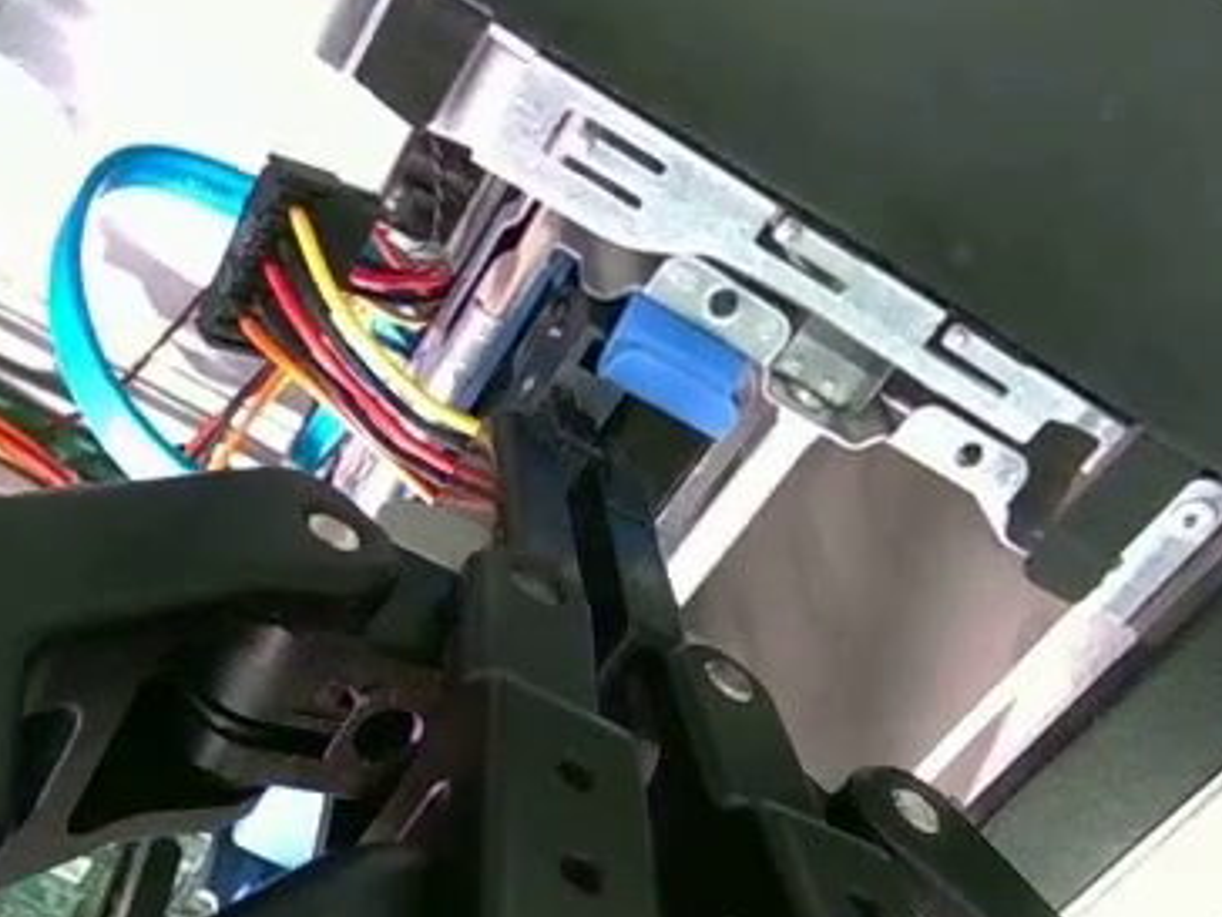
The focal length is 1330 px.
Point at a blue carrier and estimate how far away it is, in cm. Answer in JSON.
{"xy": [673, 371], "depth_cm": 15.1}
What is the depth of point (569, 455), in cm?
15.7
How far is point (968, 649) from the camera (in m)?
0.197
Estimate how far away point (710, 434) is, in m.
0.163
